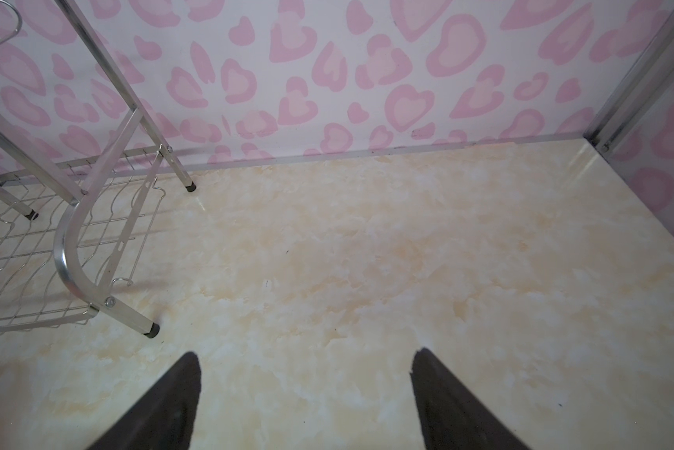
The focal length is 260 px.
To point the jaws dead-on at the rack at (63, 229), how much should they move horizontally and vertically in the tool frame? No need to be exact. 0.21 m left, 0.03 m down
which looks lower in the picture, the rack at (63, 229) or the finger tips The finger tips
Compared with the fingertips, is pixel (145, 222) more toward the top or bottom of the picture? Top
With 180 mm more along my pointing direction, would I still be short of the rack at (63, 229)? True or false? False
